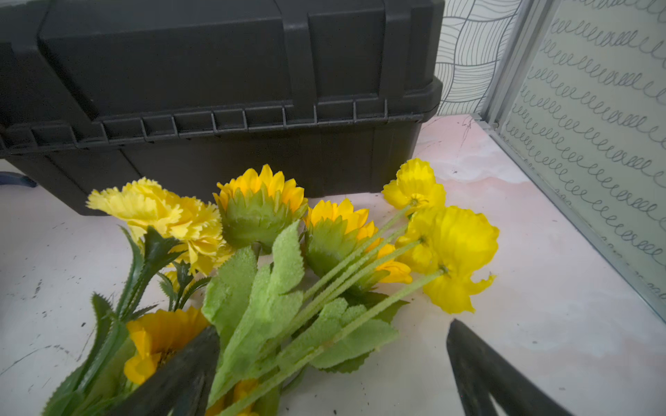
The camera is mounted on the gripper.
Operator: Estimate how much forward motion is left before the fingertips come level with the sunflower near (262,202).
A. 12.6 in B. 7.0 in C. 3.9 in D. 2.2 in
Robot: C
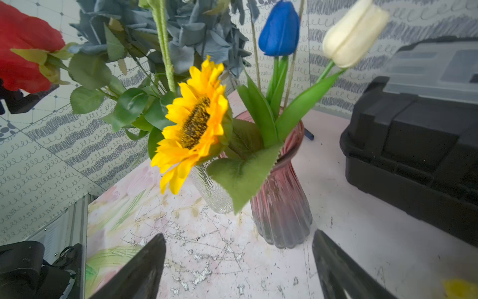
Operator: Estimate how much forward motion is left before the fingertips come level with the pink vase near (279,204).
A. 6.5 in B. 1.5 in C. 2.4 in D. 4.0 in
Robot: D
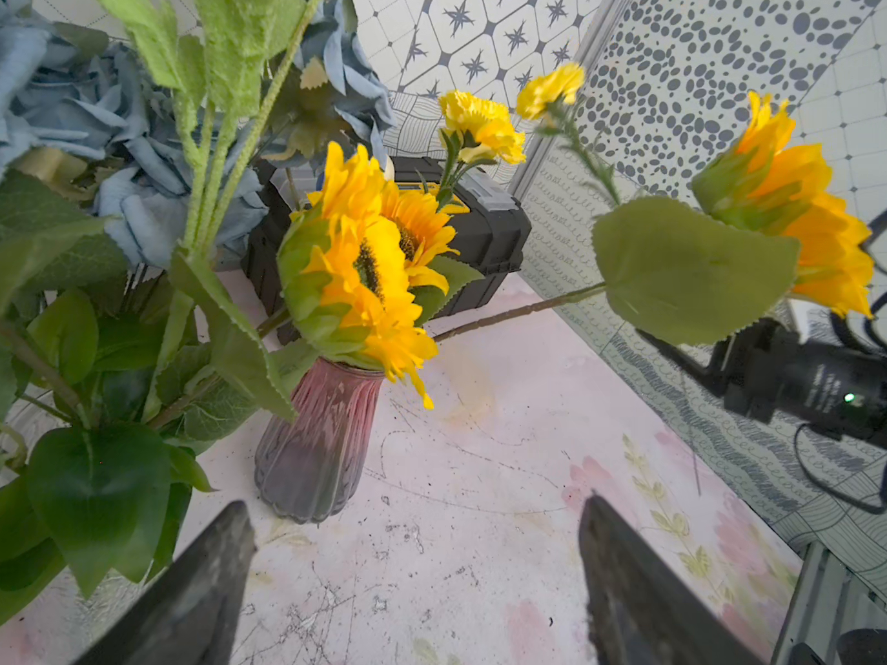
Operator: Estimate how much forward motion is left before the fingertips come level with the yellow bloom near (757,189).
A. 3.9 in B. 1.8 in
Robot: A
